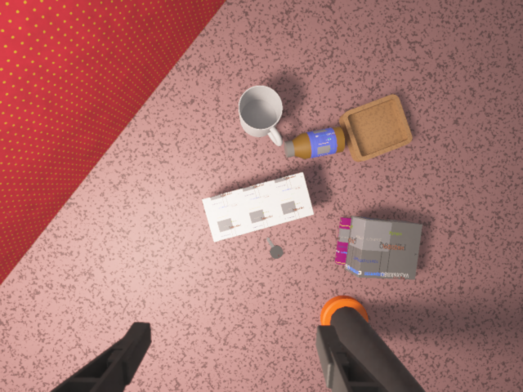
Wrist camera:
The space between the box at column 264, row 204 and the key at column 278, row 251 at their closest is 3.0 cm.
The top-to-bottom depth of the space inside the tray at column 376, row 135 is 1.6 cm.
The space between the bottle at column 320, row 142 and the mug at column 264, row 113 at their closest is 0.6 cm.
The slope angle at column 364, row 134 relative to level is 0°.
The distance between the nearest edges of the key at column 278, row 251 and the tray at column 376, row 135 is 22.2 cm.
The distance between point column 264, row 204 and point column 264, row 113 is 18.0 cm.
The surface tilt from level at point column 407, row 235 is 11°.
